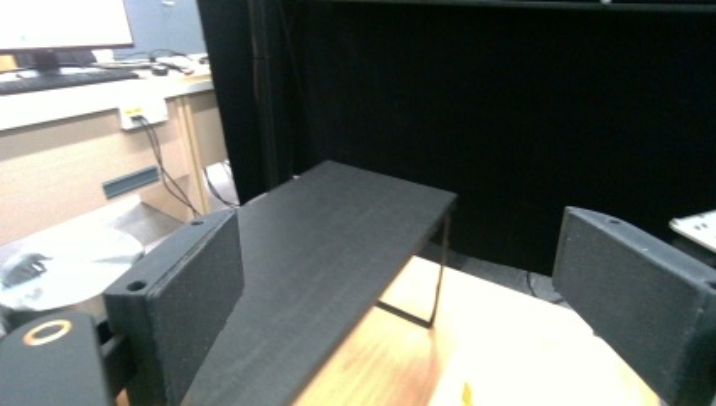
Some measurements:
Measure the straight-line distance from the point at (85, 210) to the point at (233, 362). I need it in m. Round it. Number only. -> 1.5
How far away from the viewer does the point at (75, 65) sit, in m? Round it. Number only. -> 1.7
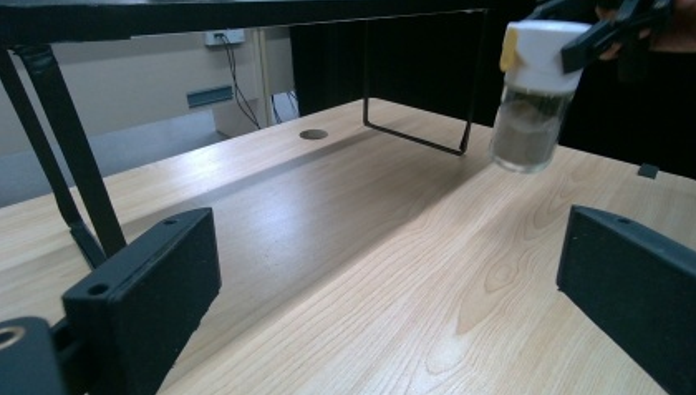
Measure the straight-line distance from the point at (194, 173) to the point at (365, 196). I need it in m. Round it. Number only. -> 0.3
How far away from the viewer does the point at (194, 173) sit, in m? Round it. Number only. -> 0.6
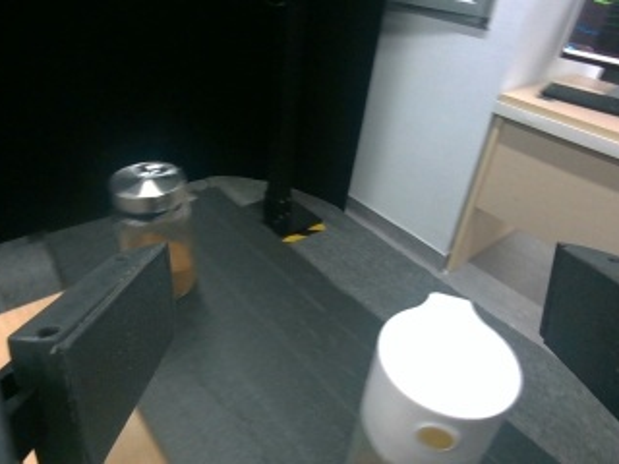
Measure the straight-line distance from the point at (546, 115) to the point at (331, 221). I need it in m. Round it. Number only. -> 1.1
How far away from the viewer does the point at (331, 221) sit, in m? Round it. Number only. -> 2.1
